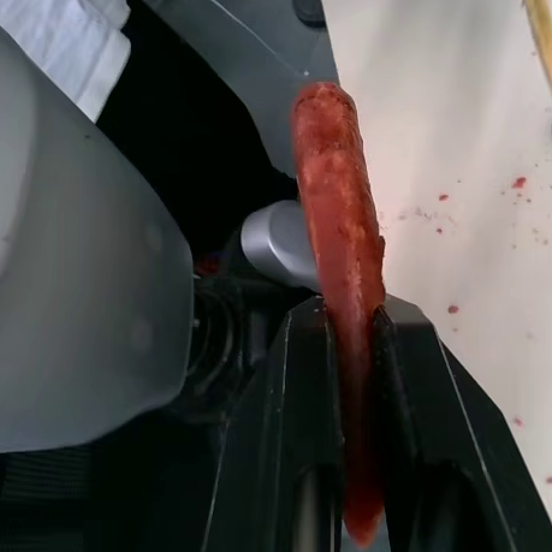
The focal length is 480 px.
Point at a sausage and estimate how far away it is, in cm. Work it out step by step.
Position in the image: (338, 233)
Edges: (322, 82), (382, 509)
Span in pixels = sqrt((382 - 322)^2 + (509 - 82)^2) = 431 px
Real span ≈ 8.0 cm
Depth = focal length * real span / span in pixels = 480 * 8.0 / 431 = 8.9 cm
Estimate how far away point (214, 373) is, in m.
0.38
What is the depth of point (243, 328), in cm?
39.6
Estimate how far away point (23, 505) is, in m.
0.36
